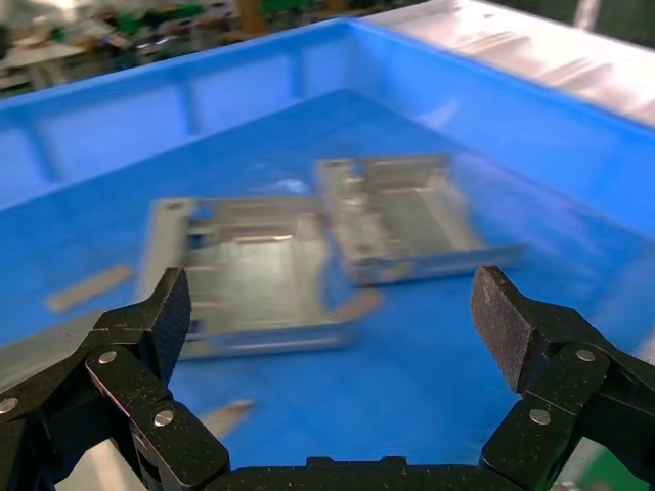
> Using depth, how far is the spot at pixel [187, 396] from the spot at pixel [10, 469] in millimeters?
181 mm
> Between the spot at pixel [648, 381] and the spot at pixel [598, 386], how far is it in millimeters?
14 mm
> Distance of the spot at pixel [187, 396] from the lens in millimeters?
247 mm
> Does the spot at pixel [598, 386] sit beyond the 200 mm mark from the camera?
No
> How far from the camera would you say the spot at pixel [578, 341] is in millimeters?
115 mm
> How far away does the spot at pixel [10, 469] sit from the point where this was shot in millimeters?
75 mm
> How far is the spot at pixel [649, 469] from the spot at pixel [578, 341] in millimeters?
28 mm
